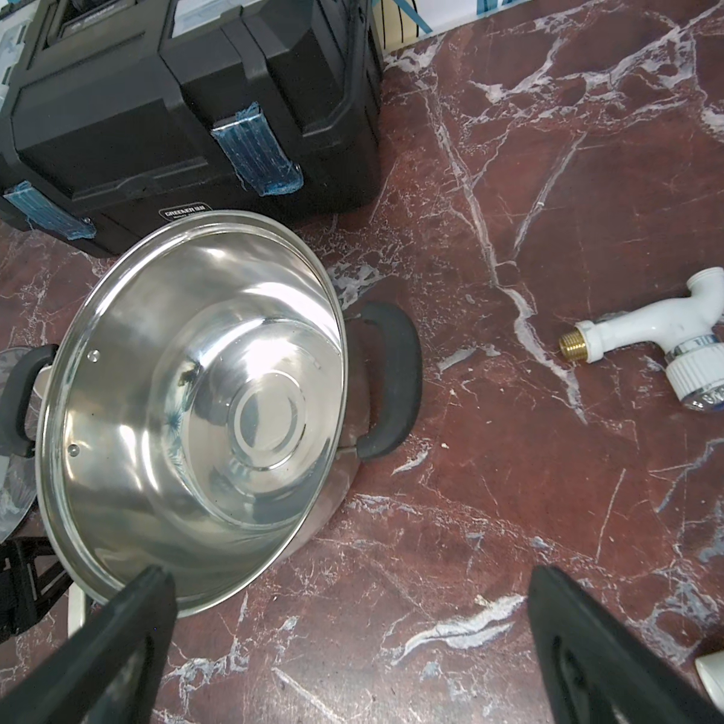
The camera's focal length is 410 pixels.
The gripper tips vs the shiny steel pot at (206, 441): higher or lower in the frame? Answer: lower
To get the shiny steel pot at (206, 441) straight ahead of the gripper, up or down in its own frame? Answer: down
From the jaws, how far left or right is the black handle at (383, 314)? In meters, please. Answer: right 0.019 m
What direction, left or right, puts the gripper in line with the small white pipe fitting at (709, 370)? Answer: right
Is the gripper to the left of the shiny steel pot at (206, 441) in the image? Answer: no
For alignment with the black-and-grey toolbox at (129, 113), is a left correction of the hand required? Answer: yes
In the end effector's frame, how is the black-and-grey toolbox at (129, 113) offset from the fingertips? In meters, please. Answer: left 0.169 m, up 0.103 m, forward 0.291 m
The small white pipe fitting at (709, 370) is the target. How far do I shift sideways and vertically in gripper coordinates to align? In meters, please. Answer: right 0.214 m, down 0.028 m
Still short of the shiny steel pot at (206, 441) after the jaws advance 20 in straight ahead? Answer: no
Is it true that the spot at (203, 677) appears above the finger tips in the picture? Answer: no
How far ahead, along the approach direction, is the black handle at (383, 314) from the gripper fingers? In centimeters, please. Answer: 15.5 cm
